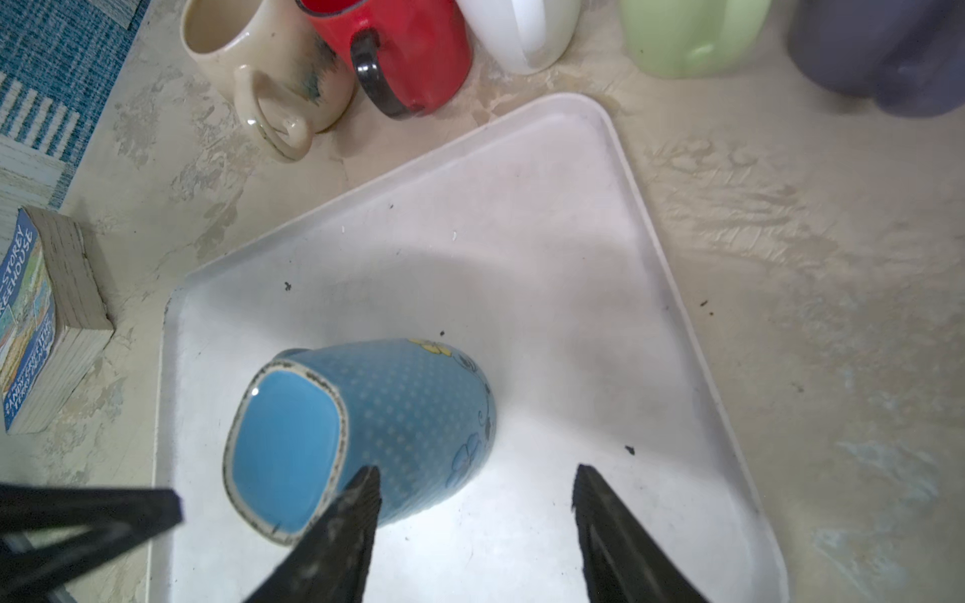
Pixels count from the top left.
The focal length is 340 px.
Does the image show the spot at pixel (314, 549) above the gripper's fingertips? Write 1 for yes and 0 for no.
0.

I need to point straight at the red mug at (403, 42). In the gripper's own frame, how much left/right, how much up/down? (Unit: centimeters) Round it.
Left by 4 centimeters, up by 12 centimeters.

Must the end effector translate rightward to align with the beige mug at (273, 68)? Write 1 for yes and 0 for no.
0

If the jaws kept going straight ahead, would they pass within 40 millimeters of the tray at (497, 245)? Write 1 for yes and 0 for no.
1

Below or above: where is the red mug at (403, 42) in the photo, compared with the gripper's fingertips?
Above.

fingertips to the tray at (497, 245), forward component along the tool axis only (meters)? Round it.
~0.14 meters.

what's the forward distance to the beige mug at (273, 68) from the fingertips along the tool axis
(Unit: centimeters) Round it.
~20 centimeters.

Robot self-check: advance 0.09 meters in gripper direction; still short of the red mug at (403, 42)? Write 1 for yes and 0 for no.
1

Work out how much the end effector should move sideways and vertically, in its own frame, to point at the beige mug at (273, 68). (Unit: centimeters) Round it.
Left by 13 centimeters, up by 11 centimeters.

